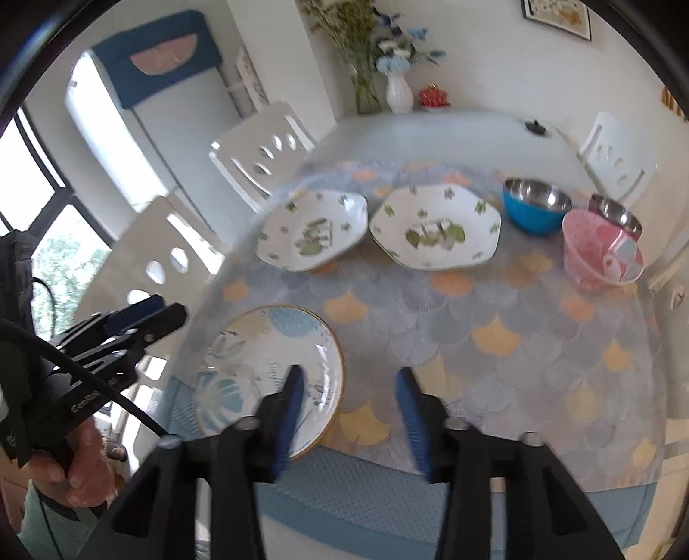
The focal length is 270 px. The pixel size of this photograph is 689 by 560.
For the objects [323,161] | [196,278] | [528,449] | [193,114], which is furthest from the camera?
[193,114]

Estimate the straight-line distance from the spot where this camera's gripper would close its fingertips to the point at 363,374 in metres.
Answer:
0.171

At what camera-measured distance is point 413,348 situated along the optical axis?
0.296m

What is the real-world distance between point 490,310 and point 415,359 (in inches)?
4.52

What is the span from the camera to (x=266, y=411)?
0.088 meters

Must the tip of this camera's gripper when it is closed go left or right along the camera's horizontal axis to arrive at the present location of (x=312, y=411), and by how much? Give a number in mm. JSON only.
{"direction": "left", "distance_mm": 37}

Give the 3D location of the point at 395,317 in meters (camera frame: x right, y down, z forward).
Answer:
(0.060, 0.014, 0.324)

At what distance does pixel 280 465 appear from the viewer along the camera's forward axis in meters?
0.072

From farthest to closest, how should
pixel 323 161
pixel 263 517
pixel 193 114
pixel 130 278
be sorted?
pixel 193 114 > pixel 323 161 > pixel 130 278 > pixel 263 517

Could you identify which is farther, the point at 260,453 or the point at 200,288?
the point at 200,288

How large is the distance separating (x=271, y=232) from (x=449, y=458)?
0.438m

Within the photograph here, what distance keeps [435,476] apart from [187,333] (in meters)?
0.443

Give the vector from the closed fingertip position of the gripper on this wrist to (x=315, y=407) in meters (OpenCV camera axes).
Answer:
(-0.034, 0.072, 0.140)

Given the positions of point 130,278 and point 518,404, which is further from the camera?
point 130,278

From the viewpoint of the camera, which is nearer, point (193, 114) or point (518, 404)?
point (518, 404)

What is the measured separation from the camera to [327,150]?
647mm

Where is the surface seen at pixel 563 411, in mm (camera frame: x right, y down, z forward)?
(243, 118, 206)

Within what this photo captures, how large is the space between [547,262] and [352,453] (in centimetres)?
37.1

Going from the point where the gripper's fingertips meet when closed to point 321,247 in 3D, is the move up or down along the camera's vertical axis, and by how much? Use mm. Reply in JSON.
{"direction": "up", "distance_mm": 131}

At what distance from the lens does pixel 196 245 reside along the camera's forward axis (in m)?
0.507

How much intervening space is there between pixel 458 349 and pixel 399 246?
0.176 meters

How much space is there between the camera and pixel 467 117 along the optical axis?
643 mm

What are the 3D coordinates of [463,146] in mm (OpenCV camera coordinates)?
(292, -398, 529)

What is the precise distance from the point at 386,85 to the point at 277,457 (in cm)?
104.2

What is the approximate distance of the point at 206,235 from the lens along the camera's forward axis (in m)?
0.525

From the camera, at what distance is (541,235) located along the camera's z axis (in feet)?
1.096

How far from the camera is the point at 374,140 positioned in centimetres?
62.2
